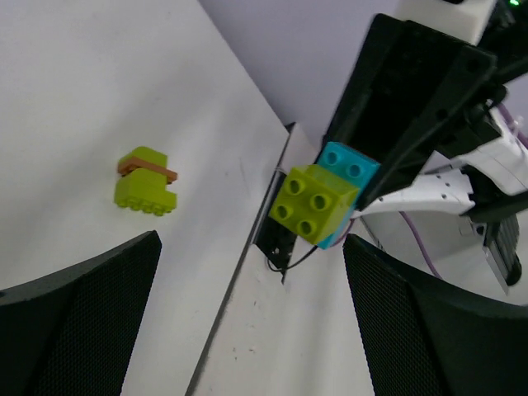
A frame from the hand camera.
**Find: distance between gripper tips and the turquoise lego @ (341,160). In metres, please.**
It measures 0.081 m.

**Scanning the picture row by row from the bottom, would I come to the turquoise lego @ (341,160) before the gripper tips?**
No.

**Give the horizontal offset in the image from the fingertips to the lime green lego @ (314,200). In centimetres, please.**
For the lime green lego @ (314,200): 3.2 cm to the right.

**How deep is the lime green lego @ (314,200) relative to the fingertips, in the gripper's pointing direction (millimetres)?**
Roughly 25 mm.

